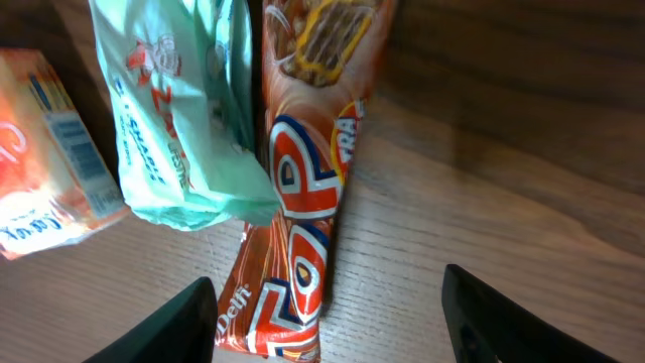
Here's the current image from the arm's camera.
**Splitting the image with a vertical line between the green packet at (173, 43) and the orange Kleenex pack at (61, 200), is the orange Kleenex pack at (61, 200) in the left or right part?
1. left 2. right**
1

**Which side of the orange Kleenex pack at (61, 200) would I tap, left or right as seen in the image, to move it farther from the green packet at (173, 43)?
1. right 2. left**
1

